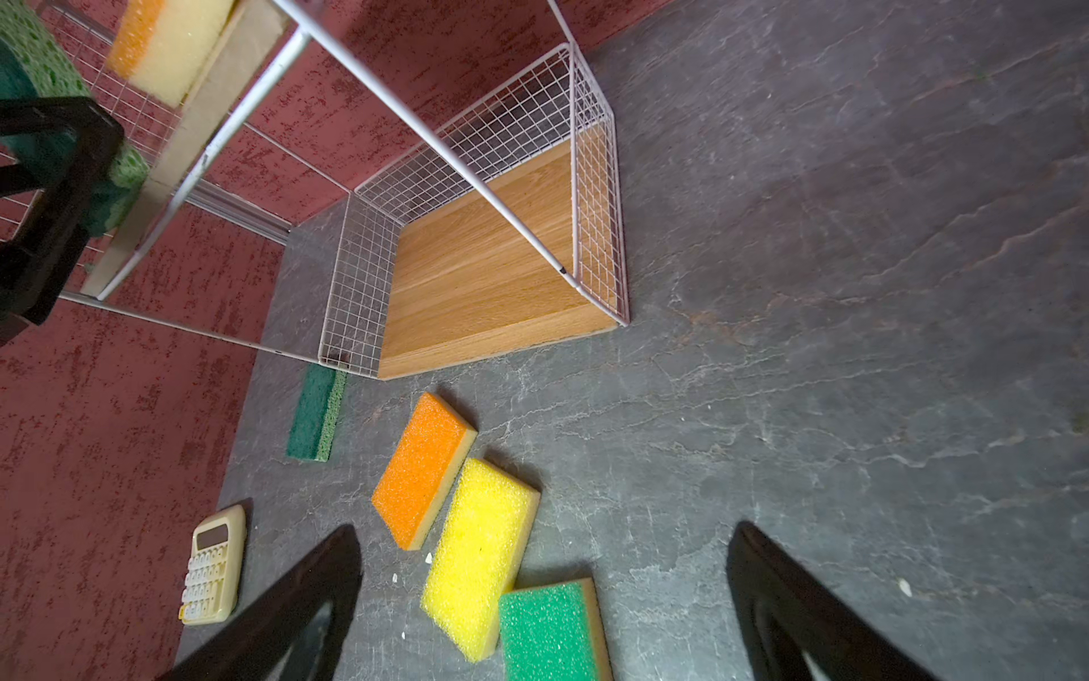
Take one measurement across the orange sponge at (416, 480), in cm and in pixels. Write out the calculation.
Physical span: about 12.1 cm
Edges: (391, 532), (452, 408)
Apparent span = sqrt((452 - 391)^2 + (532 - 408)^2) = 138 px
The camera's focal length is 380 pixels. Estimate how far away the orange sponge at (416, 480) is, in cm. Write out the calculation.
Depth = focal length * physical span / apparent span = 380 * 12.1 / 138 = 33.3 cm
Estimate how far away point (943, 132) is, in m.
0.22
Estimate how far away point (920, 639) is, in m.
0.17
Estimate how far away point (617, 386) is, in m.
0.29
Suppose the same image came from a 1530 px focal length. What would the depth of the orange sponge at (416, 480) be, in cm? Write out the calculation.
Depth = focal length * physical span / apparent span = 1530 * 12.1 / 138 = 134.2 cm
